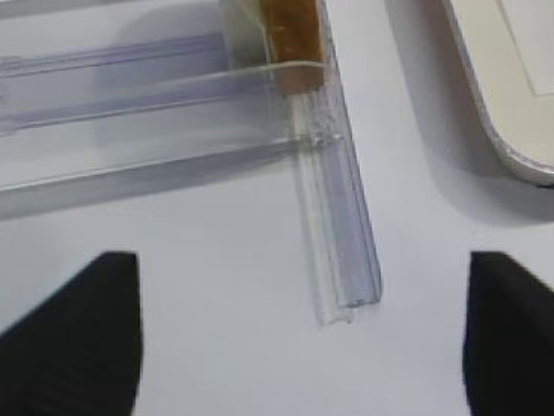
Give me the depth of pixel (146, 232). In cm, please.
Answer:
30.9
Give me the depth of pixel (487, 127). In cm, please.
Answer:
29.7
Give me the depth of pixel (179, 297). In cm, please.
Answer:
29.5
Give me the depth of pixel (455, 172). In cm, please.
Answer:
31.0
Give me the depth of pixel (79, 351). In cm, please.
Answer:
9.4
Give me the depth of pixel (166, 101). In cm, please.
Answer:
33.7
